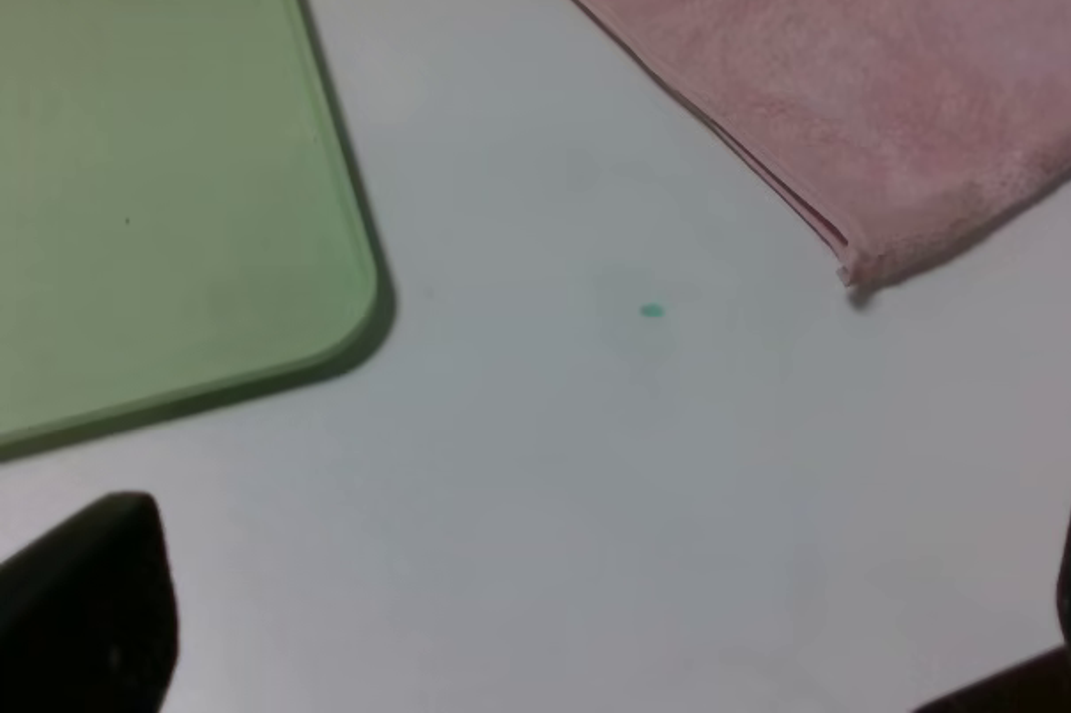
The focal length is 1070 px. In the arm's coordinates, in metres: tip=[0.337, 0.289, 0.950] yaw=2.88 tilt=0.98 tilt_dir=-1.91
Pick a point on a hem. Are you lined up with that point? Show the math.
Hem: pixel (708, 121)
Going straight down, the gripper lands: below the image
Gap right in the image ≈ 0.082 m
Gap up in the image ≈ 0.274 m
Image right, in the arm's axes = (cos(yaw), sin(yaw)) = (cos(2.88), sin(2.88)) = (-0.966, 0.259)
Image up, in the arm's axes = (-sin(yaw), cos(yaw)) = (-0.259, -0.966)
Move = gap right × image right + gap up × image up = 0.082 × (-0.966, 0.259) + 0.274 × (-0.259, -0.966) = (-0.150, -0.243) m
Target = tip + move = (0.337, 0.289) + (-0.150, -0.243) = (0.187, 0.046) m
Distance to move = √((-0.150)² + (-0.243)²) = 0.286 m
Lined up (within 0.02 m)? 0.286 ≥ 0.02, so no
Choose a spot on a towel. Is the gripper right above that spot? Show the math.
Towel: pixel (850, 23)
Going straight down, the gripper lands: below the image
Gap right in the image ≈ 0.150 m
Gap up in the image ≈ 0.330 m
Image right, in the arm's axes = (cos(yaw), sin(yaw)) = (cos(2.88), sin(2.88)) = (-0.966, 0.259)
Image up, in the arm's axes = (-sin(yaw), cos(yaw)) = (-0.259, -0.966)
Move = gap right × image right + gap up × image up = 0.150 × (-0.966, 0.259) + 0.330 × (-0.259, -0.966) = (-0.230, -0.280) m
Target = tip + move = (0.337, 0.289) + (-0.230, -0.280) = (0.107, 0.009) m
Distance to move = √((-0.230)² + (-0.280)²) = 0.362 m
Lined up (within 0.02 m)? 0.362 ≥ 0.02, so no
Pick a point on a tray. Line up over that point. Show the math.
Tray: pixel (161, 130)
Going straight down, the gripper lands: below the image
Gap right in the image ≈ -0.147 m
Gap up in the image ≈ 0.258 m
Image right, in the arm's axes = (cos(yaw), sin(yaw)) = (cos(2.88), sin(2.88)) = (-0.966, 0.259)
Image up, in the arm's axes = (-sin(yaw), cos(yaw)) = (-0.259, -0.966)
Move = gap right × image right + gap up × image up = -0.147 × (-0.966, 0.259) + 0.258 × (-0.259, -0.966) = (0.075, -0.287) m
Target = tip + move = (0.337, 0.289) + (0.075, -0.287) = (0.412, 0.002) m
Distance to move = √(0.075² + (-0.287)²) = 0.297 m
Lined up to begin with (within 0.02 m)? 0.297 ≥ 0.02, so no
